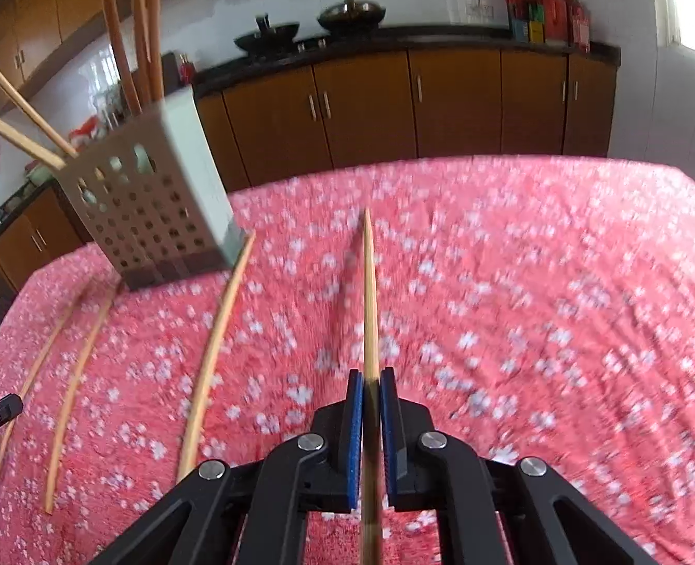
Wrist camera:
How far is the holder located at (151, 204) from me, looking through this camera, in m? 0.207 meters, roughly.
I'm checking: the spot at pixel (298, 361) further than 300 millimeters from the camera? No
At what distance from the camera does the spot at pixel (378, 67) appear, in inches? Its depth is about 42.2 inches.
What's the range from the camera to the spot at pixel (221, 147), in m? Depth: 1.238 meters.
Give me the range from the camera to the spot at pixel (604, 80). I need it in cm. It's about 99.3 centimeters away.
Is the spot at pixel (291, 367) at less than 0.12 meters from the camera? No
